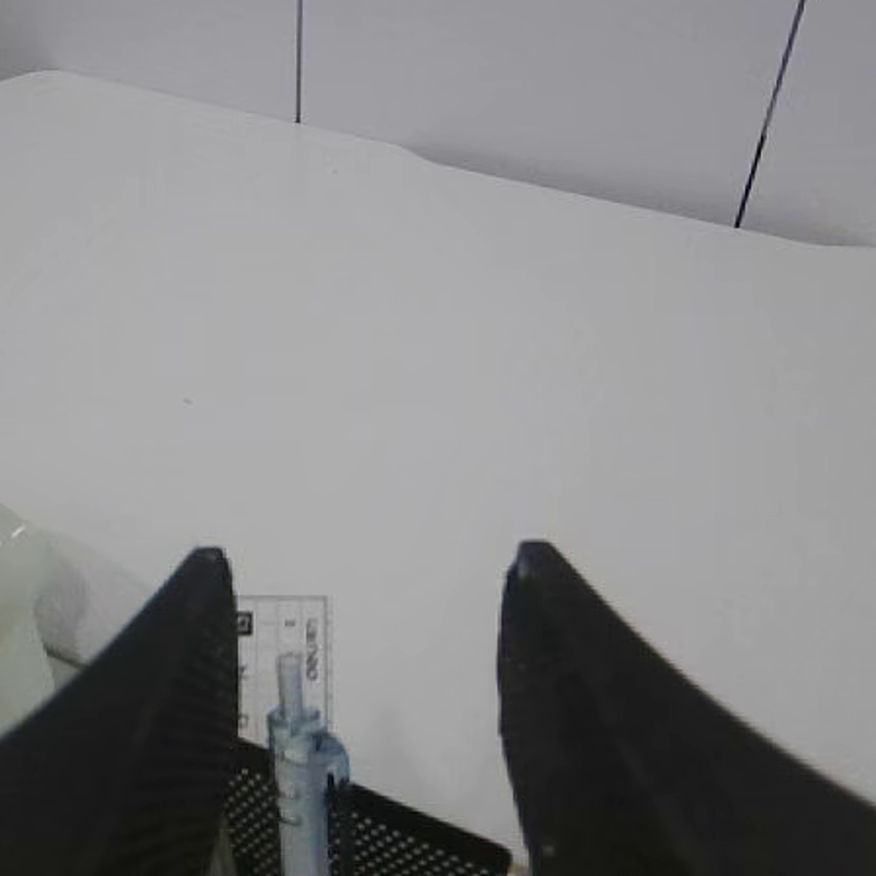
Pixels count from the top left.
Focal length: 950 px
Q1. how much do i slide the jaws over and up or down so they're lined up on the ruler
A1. The end effector points straight at the ruler after shifting 2 cm left and 6 cm down.

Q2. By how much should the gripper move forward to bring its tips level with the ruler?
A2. In the gripper's forward direction, the gap from the tips to the ruler measures 6 cm.

